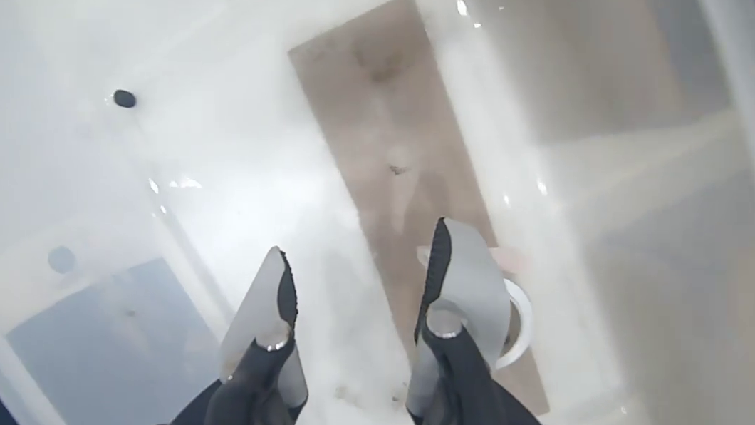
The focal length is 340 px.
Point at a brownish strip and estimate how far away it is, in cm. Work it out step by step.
Position in the image: (372, 85)
Opposite edges: (352, 197), (466, 152)
Apparent size = √((466 - 352)² + (197 - 152)²) = 123 px
Physical size ≈ 5.5 cm
Depth = focal length · physical size / apparent size = 340 · 5.5 / 123 = 15.2 cm
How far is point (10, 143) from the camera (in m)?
0.170
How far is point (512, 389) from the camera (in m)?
0.178
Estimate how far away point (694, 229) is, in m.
0.152
